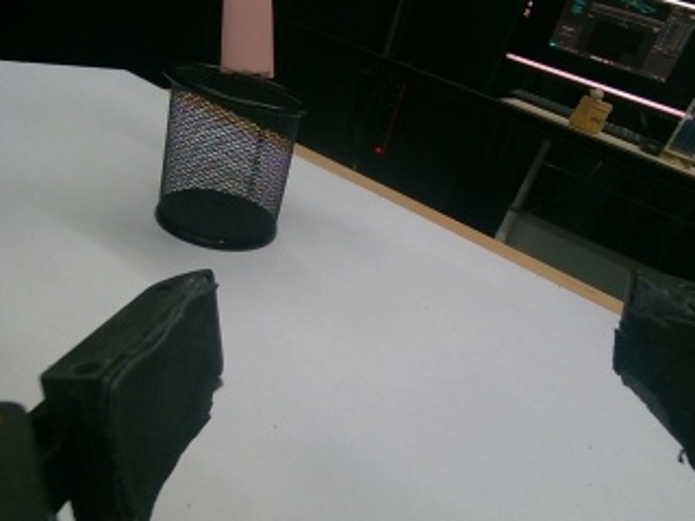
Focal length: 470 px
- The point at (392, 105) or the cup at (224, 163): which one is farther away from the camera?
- the point at (392, 105)
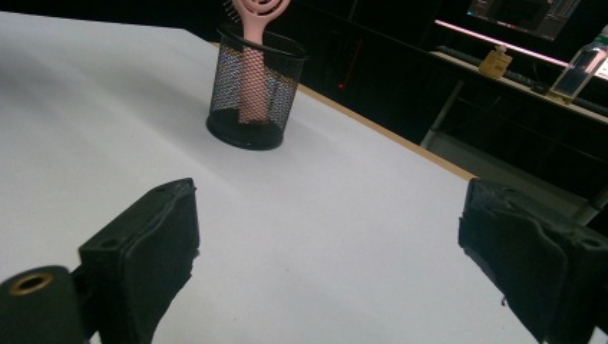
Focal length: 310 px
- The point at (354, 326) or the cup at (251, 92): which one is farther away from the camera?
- the cup at (251, 92)
